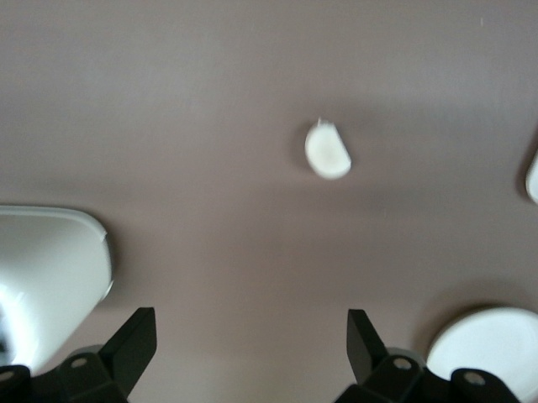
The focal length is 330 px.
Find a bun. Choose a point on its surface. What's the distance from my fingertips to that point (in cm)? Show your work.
Where the fingertips would meet: pixel (251, 328), depth ≈ 16.4 cm
Bun: pixel (328, 152), depth ≈ 37.3 cm
Ahead = object depth − fingertip depth = 37.3 − 16.4 = 20.9 cm
Right of the fingertips ≈ 7.5 cm
Down from the fingertips ≈ -12.3 cm
Distance = √(ahead² + right² + down²) = √(20.9² + 7.5² + (-12.3)²) = 25.4 cm
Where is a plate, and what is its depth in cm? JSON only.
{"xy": [492, 349], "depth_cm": 51.0}
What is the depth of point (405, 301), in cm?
48.3
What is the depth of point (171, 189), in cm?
42.3
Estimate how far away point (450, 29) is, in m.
0.370
